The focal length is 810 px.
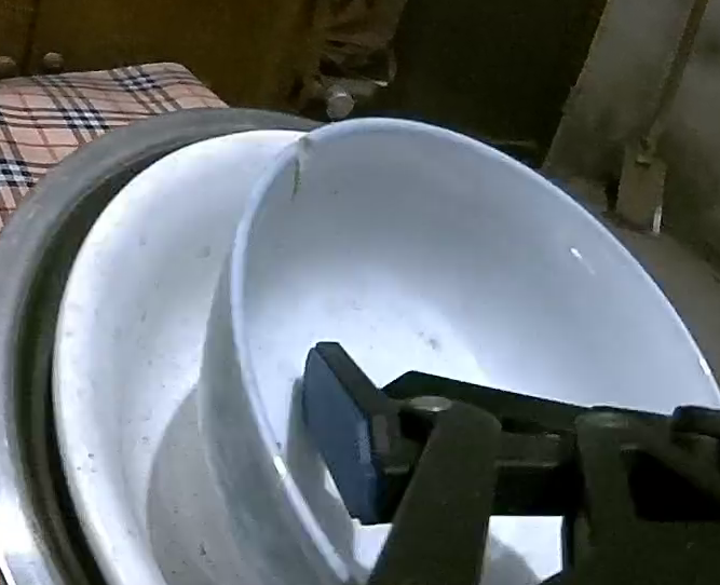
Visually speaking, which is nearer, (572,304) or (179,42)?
(572,304)

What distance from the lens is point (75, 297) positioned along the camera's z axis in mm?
109

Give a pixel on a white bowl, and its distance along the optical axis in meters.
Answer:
[451,252], 0.189 meters

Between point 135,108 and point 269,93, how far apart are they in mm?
283

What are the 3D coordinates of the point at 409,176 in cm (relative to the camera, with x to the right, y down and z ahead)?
(1.1, -2.5, 17.6)

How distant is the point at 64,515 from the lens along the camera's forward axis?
0.304ft

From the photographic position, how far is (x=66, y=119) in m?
0.68

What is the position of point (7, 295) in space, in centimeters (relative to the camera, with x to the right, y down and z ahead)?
(-5.0, 0.1, 10.7)

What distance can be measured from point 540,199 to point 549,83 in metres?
2.20

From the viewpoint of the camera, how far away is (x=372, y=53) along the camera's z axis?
49.22 inches

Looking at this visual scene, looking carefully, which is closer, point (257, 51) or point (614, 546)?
point (614, 546)

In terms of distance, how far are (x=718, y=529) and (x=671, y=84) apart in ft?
8.24

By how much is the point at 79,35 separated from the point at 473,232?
0.75 m

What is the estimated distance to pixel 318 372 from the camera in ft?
0.49

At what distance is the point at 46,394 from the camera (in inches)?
3.97

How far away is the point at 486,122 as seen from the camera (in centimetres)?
216.5

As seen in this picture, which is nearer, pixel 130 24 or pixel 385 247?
pixel 385 247

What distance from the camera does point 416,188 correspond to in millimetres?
178

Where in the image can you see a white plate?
(138,316)
